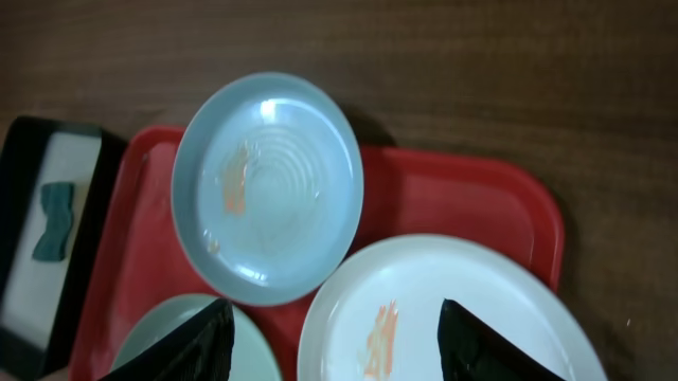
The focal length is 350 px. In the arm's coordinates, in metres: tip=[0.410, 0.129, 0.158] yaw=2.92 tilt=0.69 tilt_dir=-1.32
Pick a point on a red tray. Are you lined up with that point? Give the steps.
Red tray: pixel (471, 199)
Where the gripper would land, going straight down: (414, 277)
Gap right in the picture ≈ 0.040 m
Gap up in the picture ≈ 0.053 m
Picture right, in the arm's axes = (cos(yaw), sin(yaw)) = (cos(2.92), sin(2.92)) = (-0.976, 0.220)
Picture up, in the arm's axes = (-sin(yaw), cos(yaw)) = (-0.220, -0.976)
Move = gap right * picture right + gap up * picture up = 0.040 * (-0.976, 0.220) + 0.053 * (-0.220, -0.976) = (-0.051, -0.043) m
New position = tip + move = (0.410, 0.129) + (-0.051, -0.043) = (0.359, 0.086) m
Distance to move = sqrt((-0.051)^2 + (-0.043)^2) = 0.067 m
Lined up (within 0.02 m)? 0.067 >= 0.02, so no
